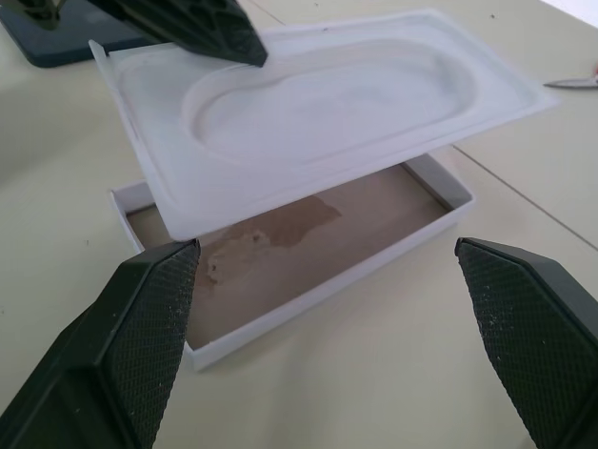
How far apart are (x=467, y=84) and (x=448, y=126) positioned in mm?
38

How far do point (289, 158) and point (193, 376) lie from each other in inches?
3.72

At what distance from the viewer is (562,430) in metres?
0.062

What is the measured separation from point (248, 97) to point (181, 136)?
37 millimetres

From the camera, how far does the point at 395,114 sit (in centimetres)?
15.6

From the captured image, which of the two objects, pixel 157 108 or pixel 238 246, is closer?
pixel 157 108

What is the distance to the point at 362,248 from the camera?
0.663 ft

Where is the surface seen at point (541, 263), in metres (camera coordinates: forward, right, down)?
(0.073, 0.047, 0.008)

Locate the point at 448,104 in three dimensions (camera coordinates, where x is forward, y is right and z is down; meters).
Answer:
(0.167, 0.067, -0.054)

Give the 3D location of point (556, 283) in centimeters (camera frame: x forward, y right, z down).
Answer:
(6.8, 4.7, 1.1)

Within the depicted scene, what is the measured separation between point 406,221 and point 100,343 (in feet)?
0.631

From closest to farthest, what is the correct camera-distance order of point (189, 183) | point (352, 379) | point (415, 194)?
point (189, 183), point (352, 379), point (415, 194)

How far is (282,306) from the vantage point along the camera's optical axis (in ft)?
0.556

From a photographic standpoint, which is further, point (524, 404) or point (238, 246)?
point (238, 246)

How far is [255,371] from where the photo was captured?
0.158 meters

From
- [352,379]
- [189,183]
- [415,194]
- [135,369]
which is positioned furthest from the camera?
[415,194]

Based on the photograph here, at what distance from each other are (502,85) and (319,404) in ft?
0.557

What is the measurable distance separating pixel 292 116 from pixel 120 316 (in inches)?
4.15

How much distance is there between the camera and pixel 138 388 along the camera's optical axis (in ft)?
0.207

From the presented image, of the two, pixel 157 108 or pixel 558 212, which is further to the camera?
pixel 558 212

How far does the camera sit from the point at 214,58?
5.82 inches

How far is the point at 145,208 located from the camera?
19.4 cm

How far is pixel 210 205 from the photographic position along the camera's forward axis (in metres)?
0.106
